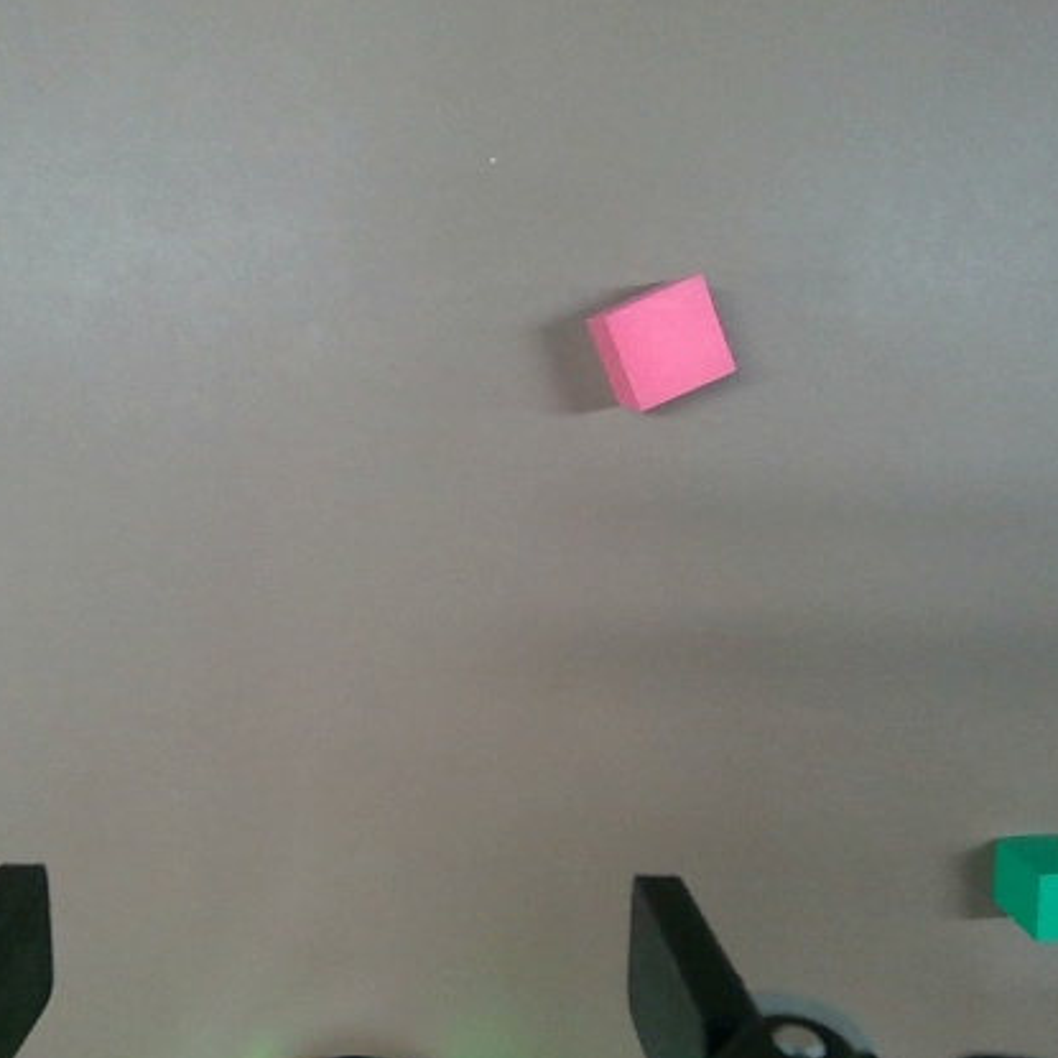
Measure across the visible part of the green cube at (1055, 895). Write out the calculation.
True size ≈ 7.1 cm
Edge pixels: (1055, 834), (1055, 939)
Size in pixels = 939 − 834 = 105 px
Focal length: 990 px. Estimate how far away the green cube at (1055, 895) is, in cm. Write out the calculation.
Distance from the camera = focal length × true size / size in pixels = 990 × 7.1 / 105 = 66.9 cm
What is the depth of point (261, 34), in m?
0.59
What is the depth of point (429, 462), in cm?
63.9
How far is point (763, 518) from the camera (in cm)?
64.3
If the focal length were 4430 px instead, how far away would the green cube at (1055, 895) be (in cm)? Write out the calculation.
Distance from the camera = focal length × true size / size in pixels = 4430 × 7.1 / 105 = 299.6 cm
